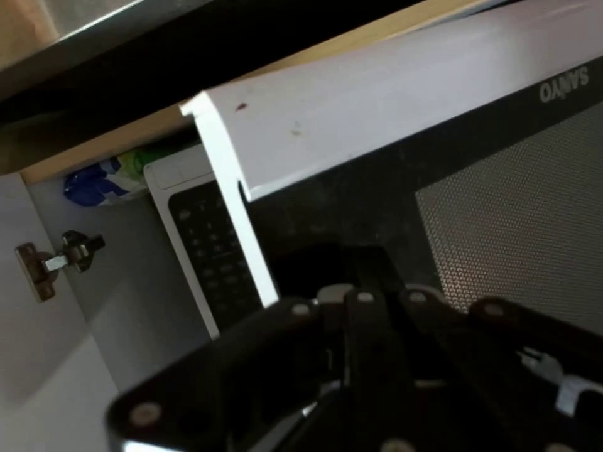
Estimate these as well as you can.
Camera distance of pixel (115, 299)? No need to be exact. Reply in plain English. Roughly 56 cm.
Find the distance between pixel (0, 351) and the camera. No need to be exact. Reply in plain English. About 40 cm.
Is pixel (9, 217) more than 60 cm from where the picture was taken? no
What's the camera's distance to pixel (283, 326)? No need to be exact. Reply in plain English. 11 cm from the camera.
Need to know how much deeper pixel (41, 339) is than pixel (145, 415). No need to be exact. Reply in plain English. Looks like 36 cm.
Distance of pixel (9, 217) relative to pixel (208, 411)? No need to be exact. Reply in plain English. They're about 45 cm apart.
